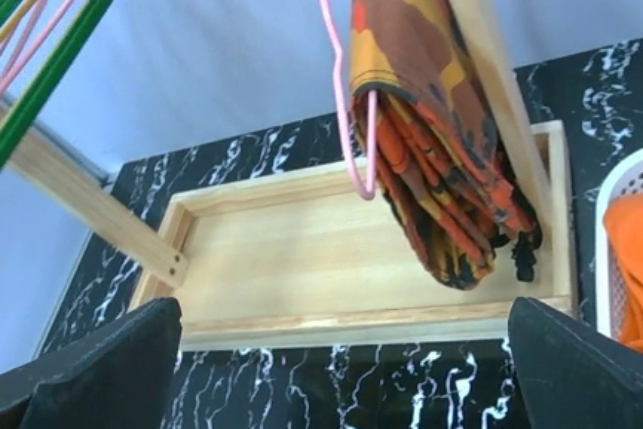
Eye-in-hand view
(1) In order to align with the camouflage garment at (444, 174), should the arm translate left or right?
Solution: Right.
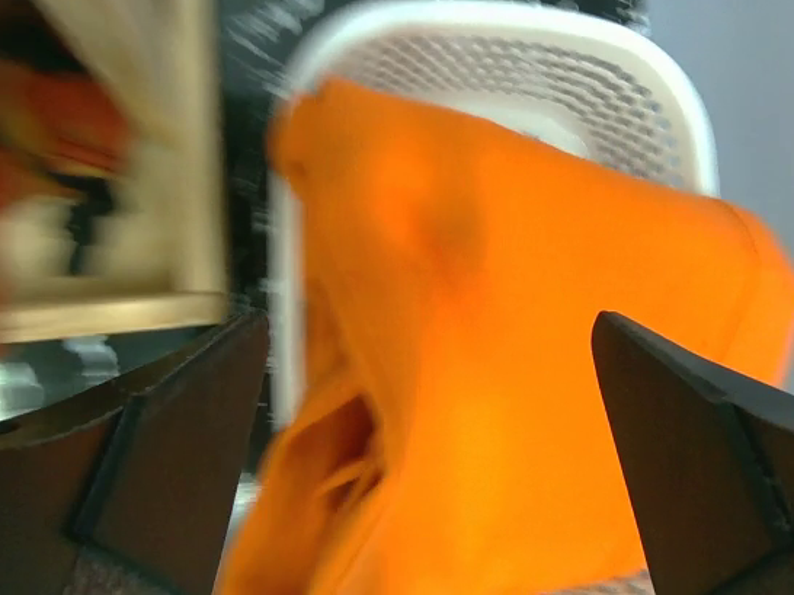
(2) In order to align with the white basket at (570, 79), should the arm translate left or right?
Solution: Right.
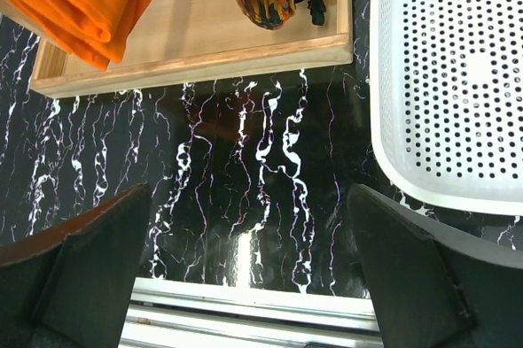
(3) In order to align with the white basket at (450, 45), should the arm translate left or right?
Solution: Right.
